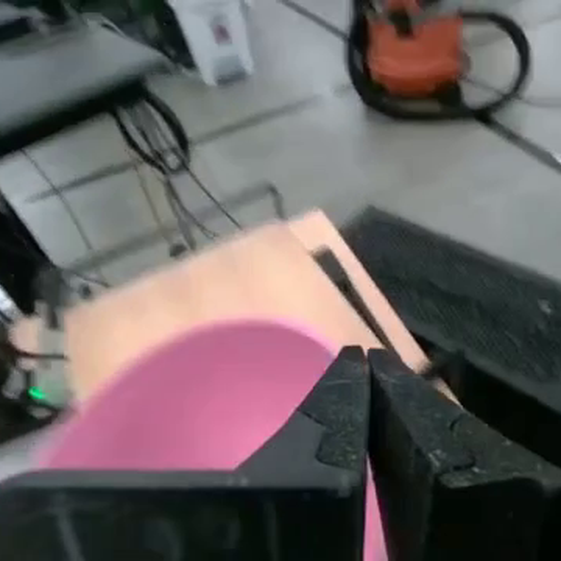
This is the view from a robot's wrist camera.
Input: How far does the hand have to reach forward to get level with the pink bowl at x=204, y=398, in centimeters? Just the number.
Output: 10.0
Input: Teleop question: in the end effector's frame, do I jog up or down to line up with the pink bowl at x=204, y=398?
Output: down
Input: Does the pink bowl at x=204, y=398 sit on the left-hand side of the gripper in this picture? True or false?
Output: True
